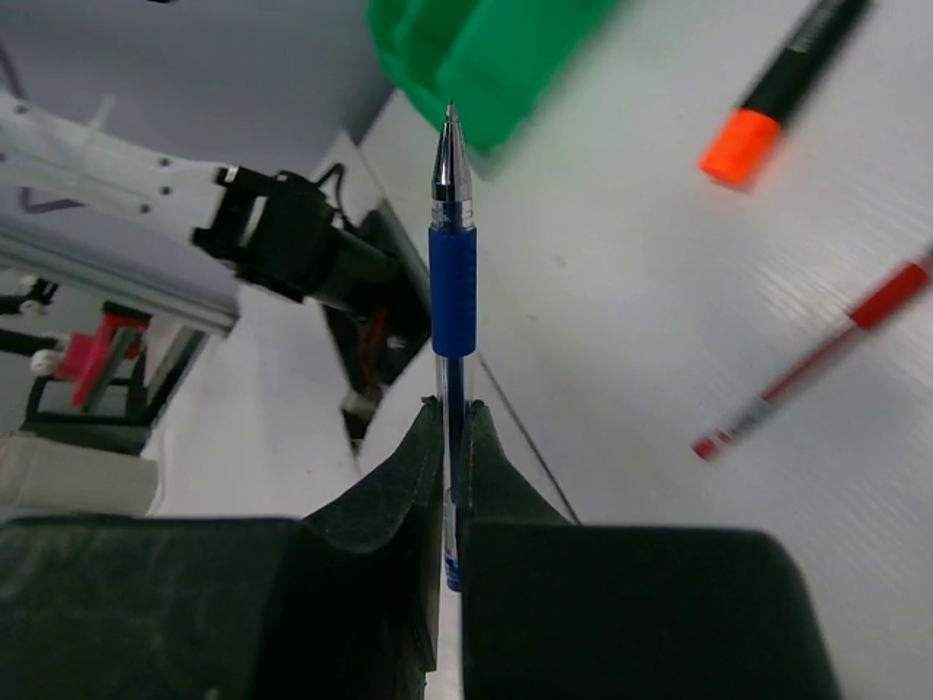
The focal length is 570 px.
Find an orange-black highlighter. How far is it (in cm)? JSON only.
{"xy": [755, 123], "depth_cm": 27.7}
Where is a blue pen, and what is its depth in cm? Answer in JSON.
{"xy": [452, 236], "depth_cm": 11.9}
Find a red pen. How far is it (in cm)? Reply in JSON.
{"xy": [901, 288], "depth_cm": 21.7}
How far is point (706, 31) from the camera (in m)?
0.340
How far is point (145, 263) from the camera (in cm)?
69.7
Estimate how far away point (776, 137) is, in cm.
28.3
